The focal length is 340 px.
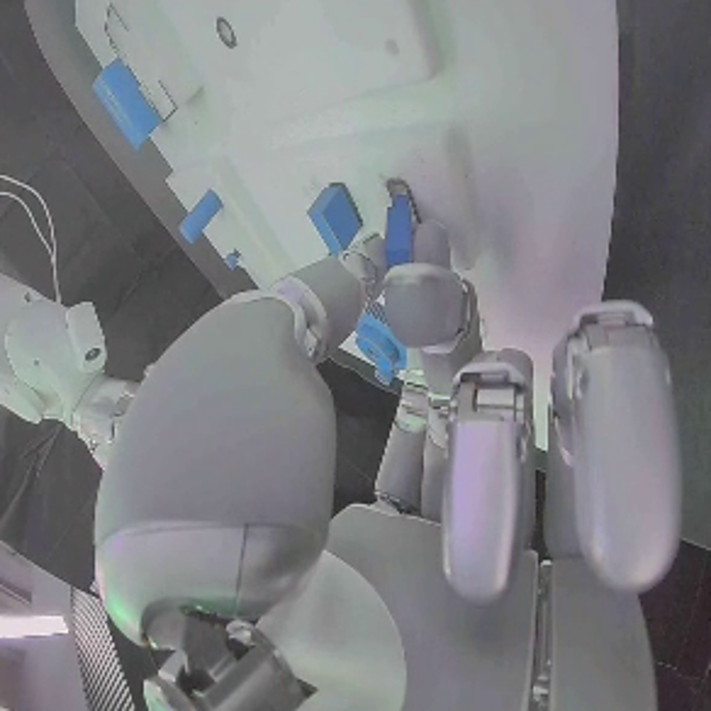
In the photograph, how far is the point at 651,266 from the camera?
0.271ft

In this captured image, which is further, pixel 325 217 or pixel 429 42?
pixel 325 217

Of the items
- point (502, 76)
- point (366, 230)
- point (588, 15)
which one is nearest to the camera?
point (588, 15)

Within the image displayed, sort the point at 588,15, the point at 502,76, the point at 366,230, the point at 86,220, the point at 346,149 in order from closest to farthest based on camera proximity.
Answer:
the point at 588,15 → the point at 502,76 → the point at 346,149 → the point at 366,230 → the point at 86,220

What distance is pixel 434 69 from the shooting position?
0.078m

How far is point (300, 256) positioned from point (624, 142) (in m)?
0.224

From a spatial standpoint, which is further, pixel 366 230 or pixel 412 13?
pixel 366 230

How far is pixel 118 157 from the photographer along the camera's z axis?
46.6 cm

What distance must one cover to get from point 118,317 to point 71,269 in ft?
0.719

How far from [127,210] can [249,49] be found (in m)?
1.131

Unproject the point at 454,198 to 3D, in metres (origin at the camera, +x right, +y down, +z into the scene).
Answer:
(0.035, -0.044, 0.108)

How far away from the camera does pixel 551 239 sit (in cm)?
10.1

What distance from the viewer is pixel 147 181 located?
1.456 ft

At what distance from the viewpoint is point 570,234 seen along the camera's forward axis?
0.308ft

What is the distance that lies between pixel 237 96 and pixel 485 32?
4.94 inches

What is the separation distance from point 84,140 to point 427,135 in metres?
1.155

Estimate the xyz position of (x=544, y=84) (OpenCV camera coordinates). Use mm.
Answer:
(50, -57, 66)

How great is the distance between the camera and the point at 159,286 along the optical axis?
3.617 feet

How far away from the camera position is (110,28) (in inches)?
5.03

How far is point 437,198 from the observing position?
113 mm

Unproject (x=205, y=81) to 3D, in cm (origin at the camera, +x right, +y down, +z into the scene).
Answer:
(-8.8, -12.5, 15.3)

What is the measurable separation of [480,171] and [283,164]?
0.376ft

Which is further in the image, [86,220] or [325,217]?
[86,220]
